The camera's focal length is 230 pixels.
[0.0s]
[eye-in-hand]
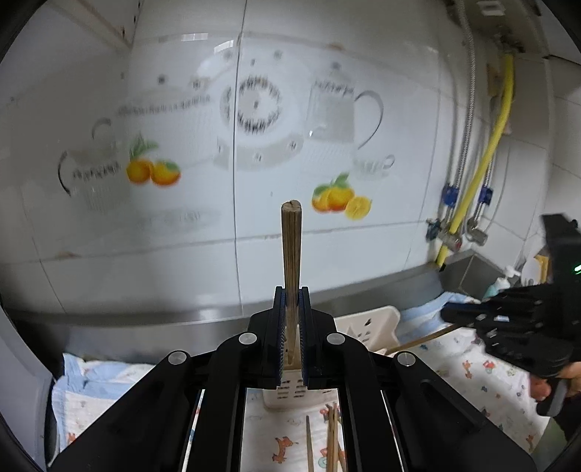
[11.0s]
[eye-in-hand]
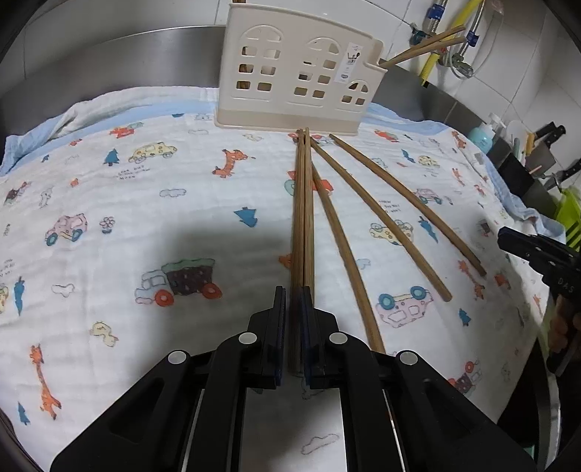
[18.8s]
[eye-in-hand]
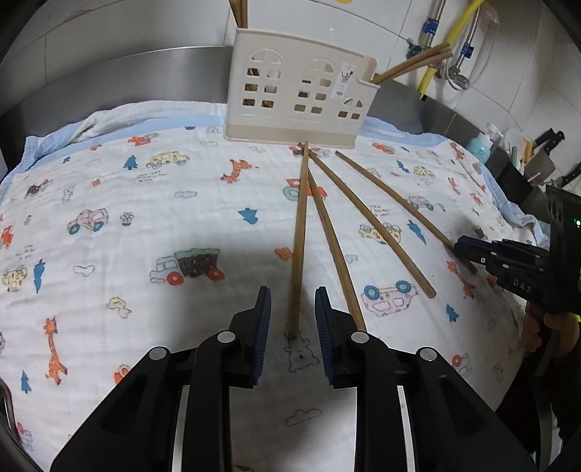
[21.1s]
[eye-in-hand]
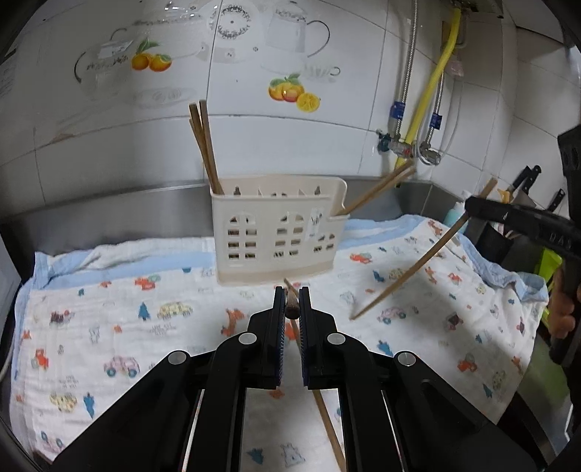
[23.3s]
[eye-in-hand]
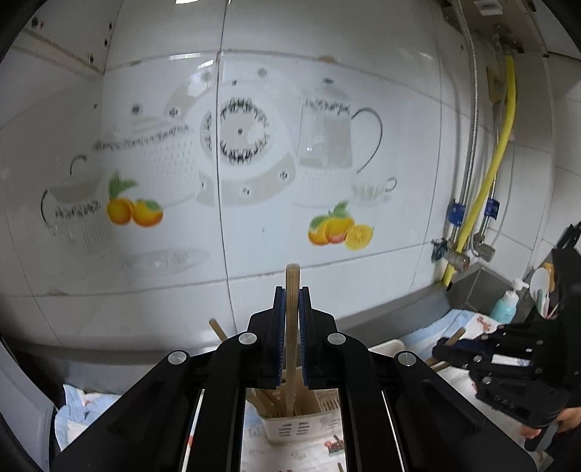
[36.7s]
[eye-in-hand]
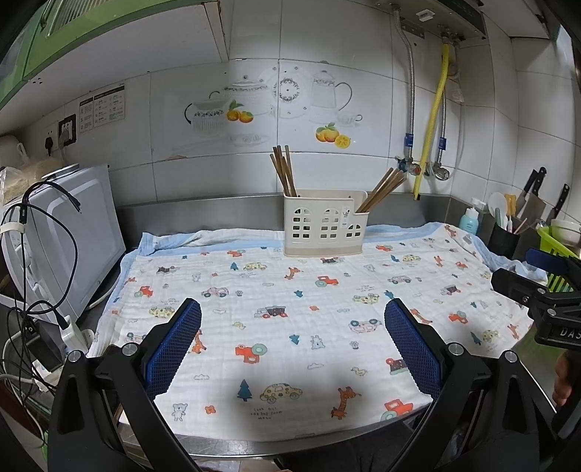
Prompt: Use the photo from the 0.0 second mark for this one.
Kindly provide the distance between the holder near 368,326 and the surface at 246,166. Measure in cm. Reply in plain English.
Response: About 27.4 cm apart.

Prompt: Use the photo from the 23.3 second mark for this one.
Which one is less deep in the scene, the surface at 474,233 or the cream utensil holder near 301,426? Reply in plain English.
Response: The cream utensil holder near 301,426 is closest.

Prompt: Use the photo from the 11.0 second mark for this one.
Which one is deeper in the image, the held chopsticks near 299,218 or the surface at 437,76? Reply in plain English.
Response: The surface at 437,76 is further away.

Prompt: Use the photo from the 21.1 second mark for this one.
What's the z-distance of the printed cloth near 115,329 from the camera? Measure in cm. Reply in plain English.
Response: Its depth is about 21.6 cm.

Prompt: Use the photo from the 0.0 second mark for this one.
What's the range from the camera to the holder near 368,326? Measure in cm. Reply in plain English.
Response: Maybe 30.3 cm.

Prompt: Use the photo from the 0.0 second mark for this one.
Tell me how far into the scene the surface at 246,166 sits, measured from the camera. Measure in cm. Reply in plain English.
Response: 24.9 cm.

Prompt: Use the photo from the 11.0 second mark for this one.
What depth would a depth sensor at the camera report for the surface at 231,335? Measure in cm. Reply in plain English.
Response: I'd estimate 11.4 cm.

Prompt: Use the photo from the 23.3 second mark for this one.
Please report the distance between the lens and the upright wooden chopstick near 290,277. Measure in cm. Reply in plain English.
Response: That's 11.5 cm.

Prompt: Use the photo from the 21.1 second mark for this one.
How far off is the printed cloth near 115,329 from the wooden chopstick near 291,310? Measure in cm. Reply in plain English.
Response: That's roughly 26.1 cm.

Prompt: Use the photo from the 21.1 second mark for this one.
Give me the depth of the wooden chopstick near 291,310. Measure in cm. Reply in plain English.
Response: About 12.1 cm from the camera.

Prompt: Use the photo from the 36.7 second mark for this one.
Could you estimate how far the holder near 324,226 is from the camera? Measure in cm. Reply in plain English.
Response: Somewhere near 50.2 cm.

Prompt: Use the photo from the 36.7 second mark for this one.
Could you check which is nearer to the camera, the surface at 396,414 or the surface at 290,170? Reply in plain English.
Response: That would be the surface at 396,414.

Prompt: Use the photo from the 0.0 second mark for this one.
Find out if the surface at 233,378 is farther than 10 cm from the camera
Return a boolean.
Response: false

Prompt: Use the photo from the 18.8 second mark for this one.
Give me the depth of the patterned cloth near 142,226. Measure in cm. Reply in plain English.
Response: I'd say 16.0 cm.

